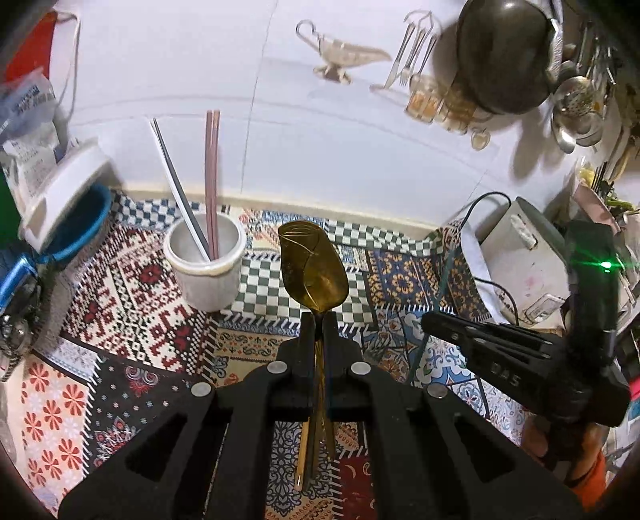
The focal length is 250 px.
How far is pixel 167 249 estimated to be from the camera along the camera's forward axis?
0.712 ft

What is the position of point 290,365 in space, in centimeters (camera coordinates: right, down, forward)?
(-1.0, 3.8, 8.1)

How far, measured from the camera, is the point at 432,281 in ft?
1.422

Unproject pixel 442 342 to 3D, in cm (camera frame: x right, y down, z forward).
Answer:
(19.4, 13.3, 33.8)

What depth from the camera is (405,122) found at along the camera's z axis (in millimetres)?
321

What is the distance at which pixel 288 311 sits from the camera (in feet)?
1.028

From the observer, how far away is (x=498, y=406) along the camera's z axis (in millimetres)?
266

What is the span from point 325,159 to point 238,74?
189 millimetres

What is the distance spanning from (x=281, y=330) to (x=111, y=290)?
0.816ft

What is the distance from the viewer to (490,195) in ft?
1.420

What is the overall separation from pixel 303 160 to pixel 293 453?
39.2 centimetres

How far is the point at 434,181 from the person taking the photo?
1.335 feet

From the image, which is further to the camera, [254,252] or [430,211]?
[430,211]

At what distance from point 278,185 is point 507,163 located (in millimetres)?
463

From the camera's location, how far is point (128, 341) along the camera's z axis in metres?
0.215

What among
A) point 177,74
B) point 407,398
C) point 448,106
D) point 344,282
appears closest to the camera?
point 407,398

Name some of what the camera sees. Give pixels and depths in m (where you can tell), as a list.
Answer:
- white appliance [520, 260]: 0.343 m
- dark pan [503, 55]
- gold spoon [312, 267]: 0.121 m
- blue basket [79, 228]
- white utensil cup [206, 266]: 0.216 m

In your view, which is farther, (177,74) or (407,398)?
(177,74)
